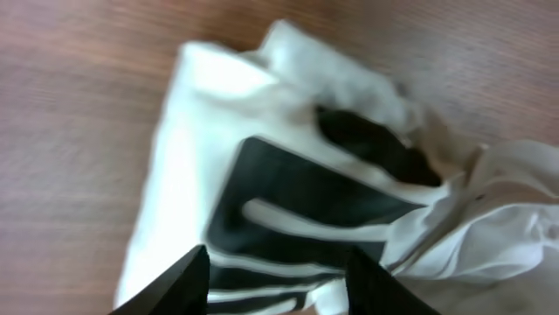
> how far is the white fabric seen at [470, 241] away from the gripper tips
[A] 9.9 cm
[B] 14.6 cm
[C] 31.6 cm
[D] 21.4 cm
[A]
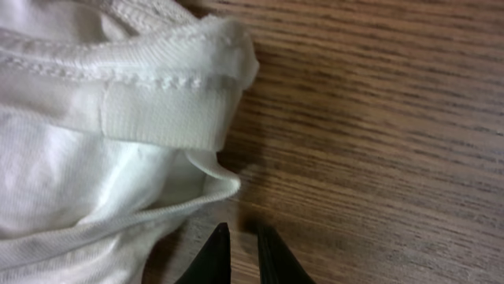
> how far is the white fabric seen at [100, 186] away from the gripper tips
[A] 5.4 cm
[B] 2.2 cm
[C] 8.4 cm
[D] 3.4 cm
[A]
